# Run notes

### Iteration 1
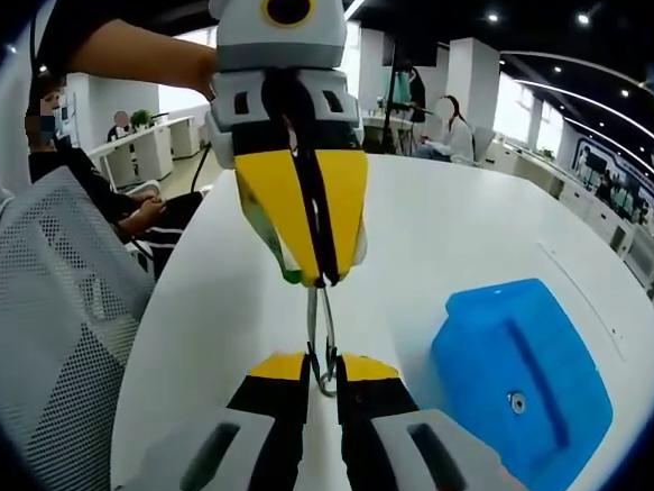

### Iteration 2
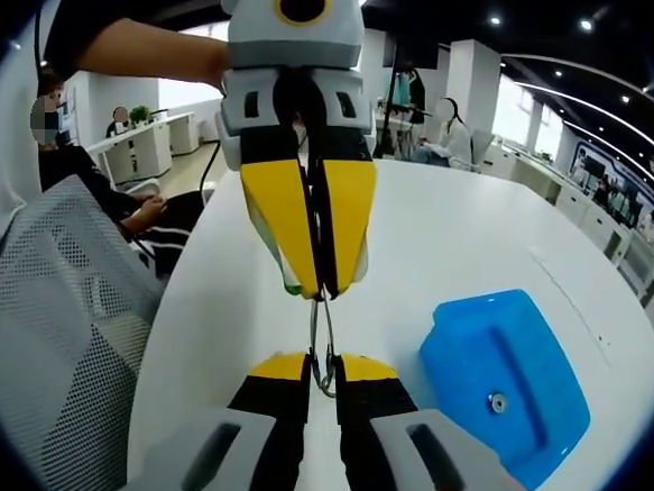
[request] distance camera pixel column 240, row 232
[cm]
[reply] 30.7
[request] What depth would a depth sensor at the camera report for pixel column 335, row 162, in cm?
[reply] 9.4
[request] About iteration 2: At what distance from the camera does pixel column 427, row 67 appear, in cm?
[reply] 122.4
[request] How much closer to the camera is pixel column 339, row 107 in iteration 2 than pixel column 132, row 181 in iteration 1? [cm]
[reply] 238.2
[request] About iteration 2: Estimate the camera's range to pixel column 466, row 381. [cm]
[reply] 11.4
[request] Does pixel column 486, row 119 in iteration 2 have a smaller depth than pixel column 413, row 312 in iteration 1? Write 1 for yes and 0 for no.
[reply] 0
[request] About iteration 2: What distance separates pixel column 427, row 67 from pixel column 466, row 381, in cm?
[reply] 185.8
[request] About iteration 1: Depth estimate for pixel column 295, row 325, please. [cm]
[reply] 17.7
